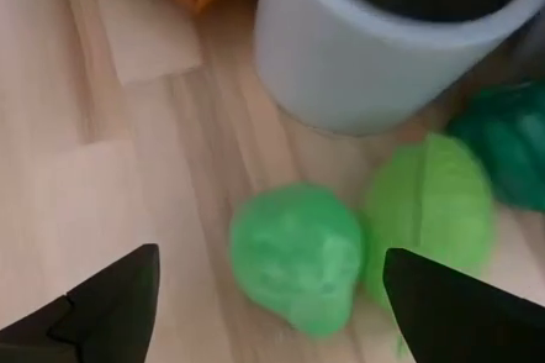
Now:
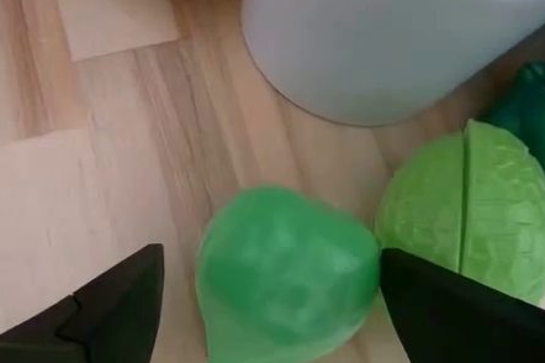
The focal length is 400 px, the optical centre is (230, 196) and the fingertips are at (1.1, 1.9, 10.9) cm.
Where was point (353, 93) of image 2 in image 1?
[340, 111]
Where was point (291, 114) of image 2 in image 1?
[292, 126]
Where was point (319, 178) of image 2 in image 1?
[316, 179]
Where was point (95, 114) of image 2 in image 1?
[138, 127]
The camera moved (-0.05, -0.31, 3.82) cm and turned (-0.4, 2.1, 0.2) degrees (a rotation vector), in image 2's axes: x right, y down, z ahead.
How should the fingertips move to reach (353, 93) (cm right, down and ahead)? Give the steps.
In image 1: (340, 111)
Lens distortion: small
Corrected for the turn = (340, 111) rotated by (0.4, -2.1, -0.2) degrees = (324, 109)
Parallax in x = 324 - 353 = -29 px
Pixels from centre = 324 - 230 = 94 px
Depth = (focal length * move right - pixels from centre * move ahead) / parallax = (400 * (-0.05) - 94 * 3.82) / (-29) = (-20 - 359.08) / (-29) = -379.08 / (-29) = 13.1 cm
Right of the camera = (x - centre x) * depth / focal length = (353 - 230) * 13.1 / 400 = 4.0 cm
Down from the camera = (y - centre y) * depth / focal length = (93 - 196) * 13.1 / 400 = -3.4 cm
Offset = (right, down, depth) - fingertips = (4.0, -3.4, 13.1) - (1.1, 1.9, 10.9) = (2.9, -5.3, 2.2) cm
Between the fingers? no
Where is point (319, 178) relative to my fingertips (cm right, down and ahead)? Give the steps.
In image 1: (316, 179)
Lens distortion: small
Corrected for the turn = (316, 179) rotated by (0.4, -2.1, -0.2) degrees = (301, 176)
Parallax in x = 301 - 319 = -18 px
Pixels from centre = 301 - 230 = 71 px
Depth = (focal length * move right - pixels from centre * move ahead) / parallax = (400 * (-0.05) - 71 * 3.82) / (-18) = (-20 - 271.22) / (-18) = -291.22 / (-18) = 16.2 cm
Right of the camera = (x - centre x) * depth / focal length = (319 - 230) * 16.2 / 400 = 3.6 cm
Down from the camera = (y - centre y) * depth / focal length = (178 - 196) * 16.2 / 400 = -0.7 cm
Offset = (right, down, depth) - fingertips = (3.6, -0.7, 16.2) - (1.1, 1.9, 10.9) = (2.5, -2.6, 5.3) cm
Between the fingers? no
